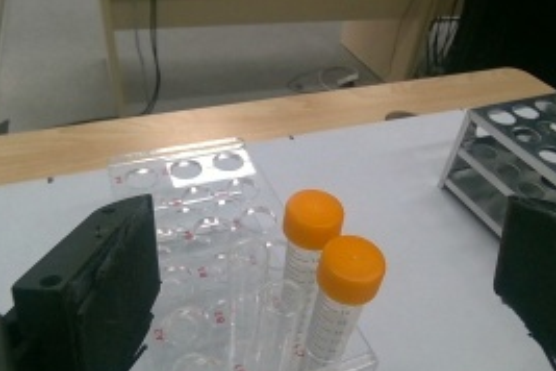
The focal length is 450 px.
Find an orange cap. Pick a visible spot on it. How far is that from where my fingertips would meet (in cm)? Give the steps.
Where the fingertips would meet: pixel (321, 222), depth ≈ 11.2 cm
Orange cap: pixel (352, 261), depth ≈ 14.1 cm
Forward = object depth - fingertip depth = 14.1 - 11.2 = 2.9 cm
Right of the fingertips ≈ 1.3 cm
Down from the fingertips ≈ 1.3 cm
Straight-line distance = √(forward² + right² + down²) = √(2.9² + 1.3² + 1.3²) = 3.4 cm
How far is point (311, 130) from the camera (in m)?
0.456
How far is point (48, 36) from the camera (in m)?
2.107
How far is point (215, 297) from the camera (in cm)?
19.0
